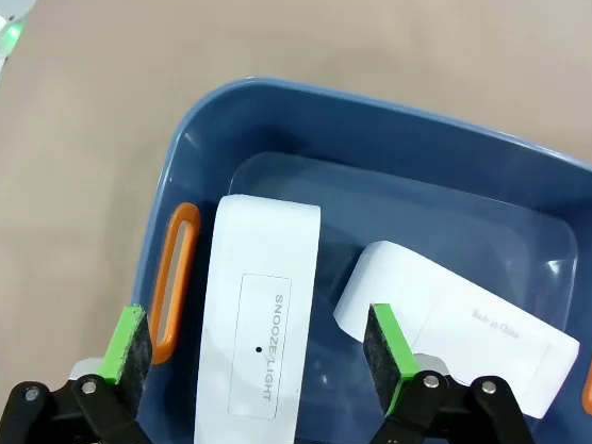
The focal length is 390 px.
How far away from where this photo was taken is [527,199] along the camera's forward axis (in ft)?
0.741

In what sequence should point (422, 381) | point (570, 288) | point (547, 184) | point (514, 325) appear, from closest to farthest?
point (422, 381)
point (514, 325)
point (547, 184)
point (570, 288)

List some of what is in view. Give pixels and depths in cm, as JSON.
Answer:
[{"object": "orange handle", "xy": [175, 280], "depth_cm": 18.1}]

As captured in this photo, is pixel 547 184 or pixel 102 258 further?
pixel 102 258

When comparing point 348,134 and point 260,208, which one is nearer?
point 260,208

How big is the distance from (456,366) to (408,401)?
8.8cm

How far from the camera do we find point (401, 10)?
0.268m

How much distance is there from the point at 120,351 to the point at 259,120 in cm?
13.6

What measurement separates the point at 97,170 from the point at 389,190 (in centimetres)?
20.9

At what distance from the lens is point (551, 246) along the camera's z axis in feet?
0.784

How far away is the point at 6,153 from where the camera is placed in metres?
0.263

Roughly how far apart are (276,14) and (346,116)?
0.489 feet

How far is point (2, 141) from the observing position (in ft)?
0.867

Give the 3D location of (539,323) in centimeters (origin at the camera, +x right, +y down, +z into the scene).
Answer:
(12.1, 5.0, 16.1)

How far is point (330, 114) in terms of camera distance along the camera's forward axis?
17.8cm

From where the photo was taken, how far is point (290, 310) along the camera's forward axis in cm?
16.3

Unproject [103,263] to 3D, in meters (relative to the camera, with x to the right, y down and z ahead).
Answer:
(-0.137, 0.030, 0.251)

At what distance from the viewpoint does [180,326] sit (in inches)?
7.69
